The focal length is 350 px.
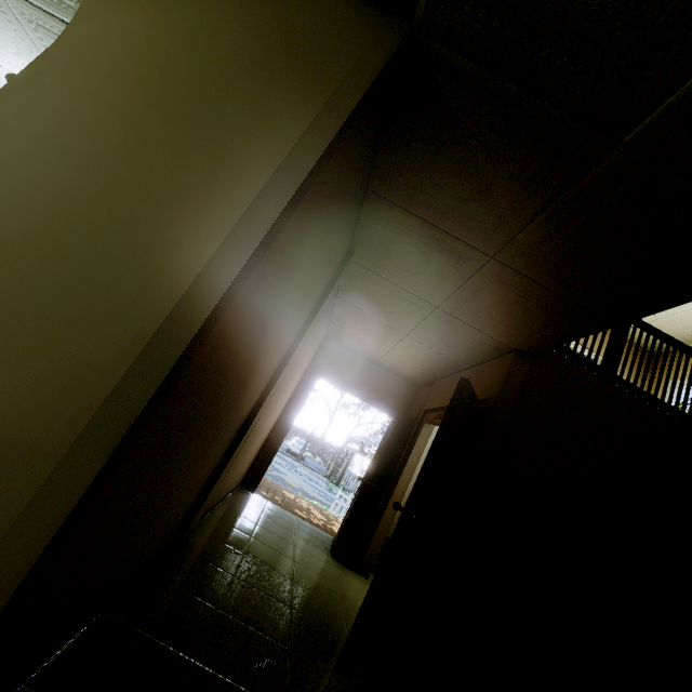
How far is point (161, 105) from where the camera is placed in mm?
1208

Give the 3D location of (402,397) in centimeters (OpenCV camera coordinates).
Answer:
(100, 90, 609)

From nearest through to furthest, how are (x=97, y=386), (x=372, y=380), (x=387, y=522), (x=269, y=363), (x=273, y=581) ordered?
(x=97, y=386) < (x=269, y=363) < (x=273, y=581) < (x=387, y=522) < (x=372, y=380)

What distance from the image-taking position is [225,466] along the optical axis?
265cm

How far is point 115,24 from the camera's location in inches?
49.8

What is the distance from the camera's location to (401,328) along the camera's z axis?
423 centimetres

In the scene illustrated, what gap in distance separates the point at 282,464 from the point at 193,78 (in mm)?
22085

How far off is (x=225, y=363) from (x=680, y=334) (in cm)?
805

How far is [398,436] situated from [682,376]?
3.64 metres

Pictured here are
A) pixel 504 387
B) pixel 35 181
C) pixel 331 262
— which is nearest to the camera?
pixel 35 181

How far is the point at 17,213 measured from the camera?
3.45 feet

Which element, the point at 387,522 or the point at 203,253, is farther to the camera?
the point at 387,522

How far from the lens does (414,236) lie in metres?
2.62

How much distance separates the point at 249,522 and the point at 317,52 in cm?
425

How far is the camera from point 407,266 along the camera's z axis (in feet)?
9.90

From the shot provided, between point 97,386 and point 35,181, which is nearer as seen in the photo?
point 97,386

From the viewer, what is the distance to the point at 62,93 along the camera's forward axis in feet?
3.84

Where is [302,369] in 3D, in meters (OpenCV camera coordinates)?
(-0.65, 0.34, 5.12)

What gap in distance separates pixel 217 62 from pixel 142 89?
0.96 ft

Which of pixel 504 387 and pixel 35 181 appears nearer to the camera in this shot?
pixel 35 181

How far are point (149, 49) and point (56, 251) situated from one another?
2.75 ft

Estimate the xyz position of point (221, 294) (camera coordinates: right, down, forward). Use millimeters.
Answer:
(-387, -159, 1072)

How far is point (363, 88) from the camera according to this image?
4.40 feet
